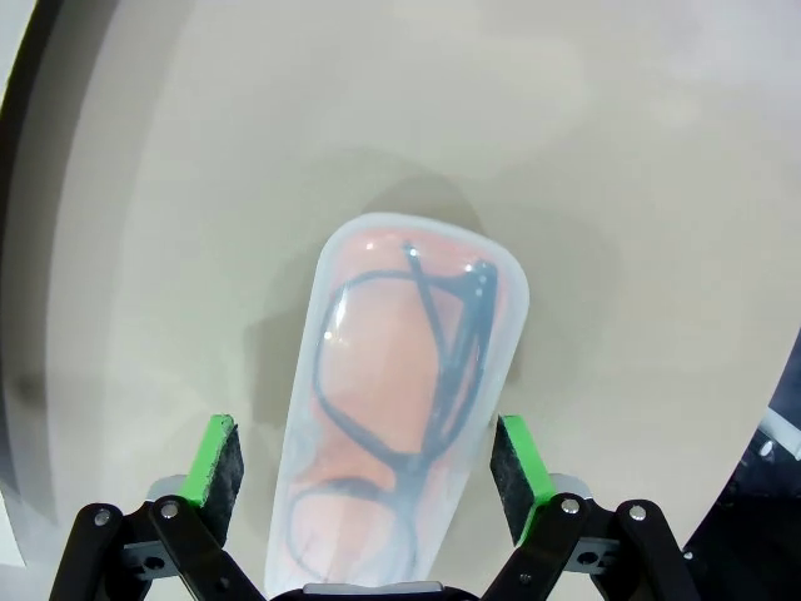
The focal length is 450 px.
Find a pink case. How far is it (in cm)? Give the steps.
Location: (407, 377)
Edges: (292, 395), (483, 435)
Size in the image = √((483 − 292)² + (435 − 395)²) = 195 px
Real size ≈ 6.9 cm
Distance = focal length × real size ÷ size in the image = 450 × 6.9 ÷ 195 = 15.9 cm
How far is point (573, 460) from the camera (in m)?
0.168
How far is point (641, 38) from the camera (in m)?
0.125
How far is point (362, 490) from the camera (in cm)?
15.7
